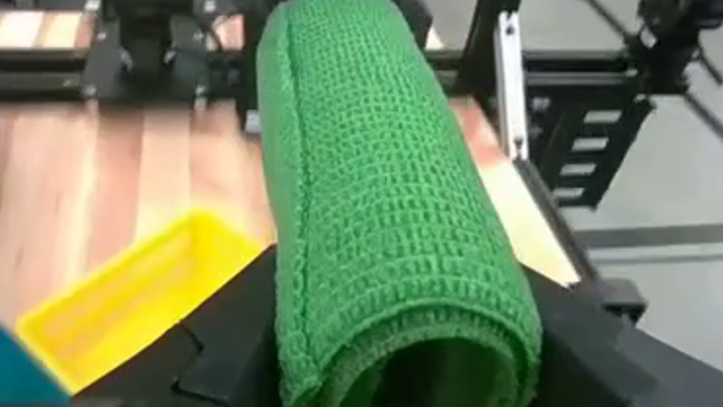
**I need to know: is the surface at (528, 341) over 3.1 centimetres from the camera? Reply YES or NO.**
YES

**Estimate the camera's range to the surface at (624, 208).**
That's 201.5 centimetres.

**How far does the surface at (247, 179) lie from the point of view of this shot?**
58.3 centimetres, roughly.

**How far does the surface at (518, 247) lie from the point of view of this shot?**
57.0 centimetres from the camera.

